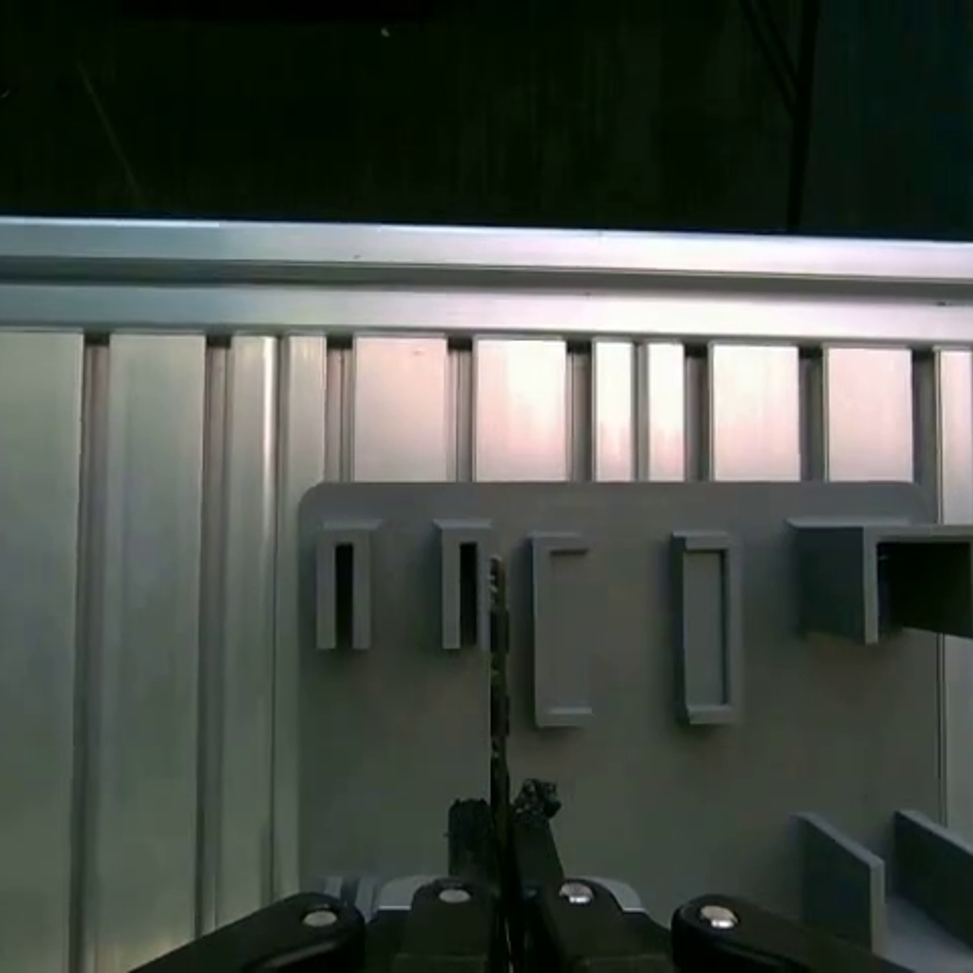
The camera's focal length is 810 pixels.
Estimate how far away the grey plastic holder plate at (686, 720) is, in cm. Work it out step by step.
Actual size ~ 20.6 cm
Opposite edges: (303, 698), (937, 698)
Size in pixels = 937 - 303 = 634 px
Depth = focal length * actual size / size in pixels = 810 * 20.6 / 634 = 26.3 cm
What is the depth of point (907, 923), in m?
0.24
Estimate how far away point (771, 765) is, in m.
0.26
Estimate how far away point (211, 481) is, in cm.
25.9
